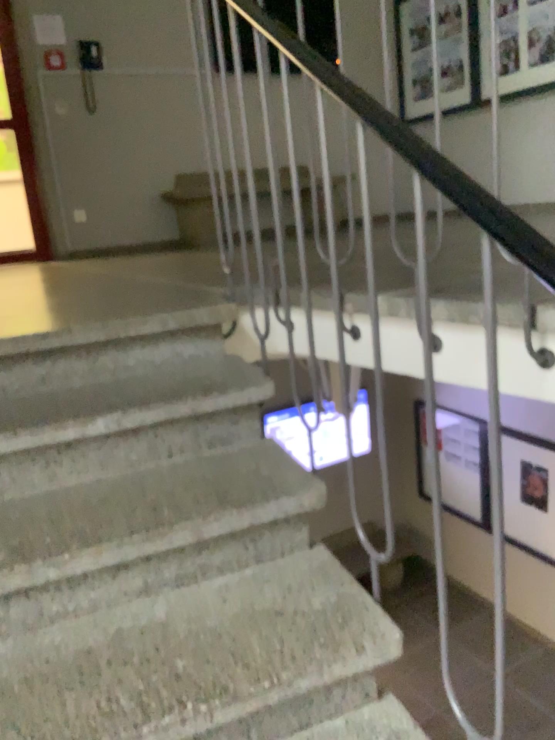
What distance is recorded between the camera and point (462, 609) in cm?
106

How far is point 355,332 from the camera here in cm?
149

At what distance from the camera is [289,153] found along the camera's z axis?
4.06 ft

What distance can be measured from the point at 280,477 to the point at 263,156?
0.73 m

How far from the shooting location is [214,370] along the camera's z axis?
1.65 metres

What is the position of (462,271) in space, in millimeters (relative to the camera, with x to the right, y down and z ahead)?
(629, -304, 2113)

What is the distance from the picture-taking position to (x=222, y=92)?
1.59 metres

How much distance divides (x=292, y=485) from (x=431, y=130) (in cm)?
83

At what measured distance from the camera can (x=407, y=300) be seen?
69.6 inches

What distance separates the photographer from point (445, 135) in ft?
4.37

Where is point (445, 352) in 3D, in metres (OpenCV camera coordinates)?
(0.38, -0.02, 1.40)

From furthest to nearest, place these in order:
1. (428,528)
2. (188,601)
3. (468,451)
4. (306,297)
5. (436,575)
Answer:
(306,297) → (188,601) → (428,528) → (436,575) → (468,451)

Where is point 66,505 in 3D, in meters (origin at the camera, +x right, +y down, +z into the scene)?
(-0.45, 0.31, 1.34)

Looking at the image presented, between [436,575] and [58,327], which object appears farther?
[58,327]

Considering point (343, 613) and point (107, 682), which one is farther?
point (343, 613)

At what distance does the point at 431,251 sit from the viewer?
6.97 ft

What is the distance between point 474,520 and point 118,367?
1115 mm

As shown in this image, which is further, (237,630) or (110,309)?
(110,309)

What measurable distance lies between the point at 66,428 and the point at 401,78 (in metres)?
1.08

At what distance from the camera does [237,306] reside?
1749 mm

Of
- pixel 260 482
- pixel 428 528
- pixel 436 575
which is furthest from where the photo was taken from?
pixel 260 482

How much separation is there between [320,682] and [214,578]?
13.2 inches

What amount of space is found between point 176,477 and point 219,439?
0.16 m
